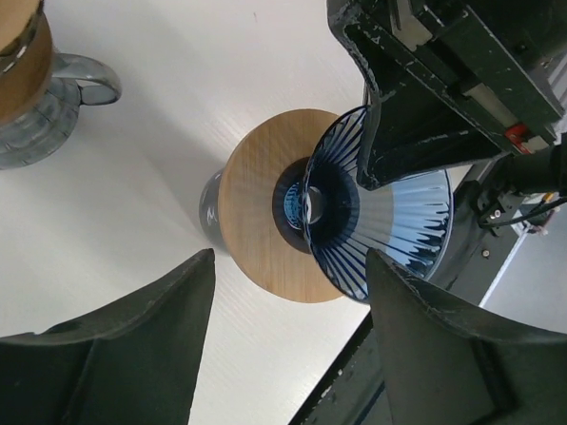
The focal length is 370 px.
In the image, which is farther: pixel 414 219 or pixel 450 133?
pixel 414 219

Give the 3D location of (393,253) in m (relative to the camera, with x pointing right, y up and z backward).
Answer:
(0.059, -0.022, -0.197)

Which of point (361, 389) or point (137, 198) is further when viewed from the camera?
point (361, 389)

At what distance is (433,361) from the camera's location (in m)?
0.078

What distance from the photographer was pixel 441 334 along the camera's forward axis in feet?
0.242

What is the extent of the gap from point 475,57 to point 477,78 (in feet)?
0.048

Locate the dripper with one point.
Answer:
(405,224)

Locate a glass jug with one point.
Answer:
(29, 106)

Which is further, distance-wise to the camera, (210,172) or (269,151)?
(210,172)

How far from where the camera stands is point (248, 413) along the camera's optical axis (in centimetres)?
35.5

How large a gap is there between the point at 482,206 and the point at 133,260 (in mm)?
427

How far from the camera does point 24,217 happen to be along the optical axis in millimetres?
284

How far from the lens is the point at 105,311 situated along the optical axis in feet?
0.289

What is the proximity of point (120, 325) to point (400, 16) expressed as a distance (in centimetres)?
10.3

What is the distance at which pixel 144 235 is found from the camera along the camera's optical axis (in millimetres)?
320

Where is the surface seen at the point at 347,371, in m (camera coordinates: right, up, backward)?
(0.070, -0.173, -0.402)

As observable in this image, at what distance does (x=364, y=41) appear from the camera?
11.8 cm

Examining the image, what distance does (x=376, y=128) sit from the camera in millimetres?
165

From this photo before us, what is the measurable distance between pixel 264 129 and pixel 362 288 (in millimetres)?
105
